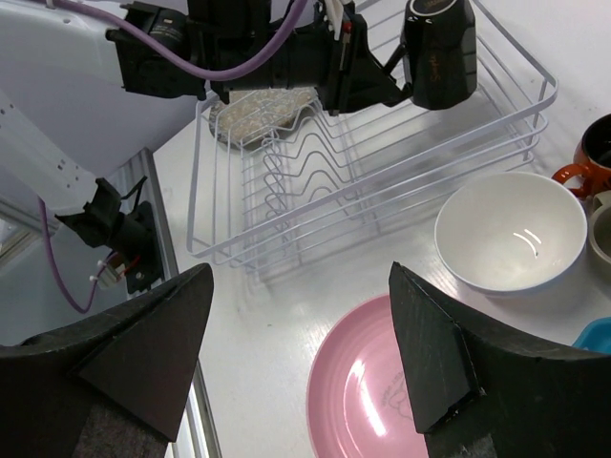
Q1. Swinging the camera right or left: which one points it more at the black mug?
A1. Right

Q2. If the camera were level and pointing due north, would the black mug be toward the east or west?
A2. East

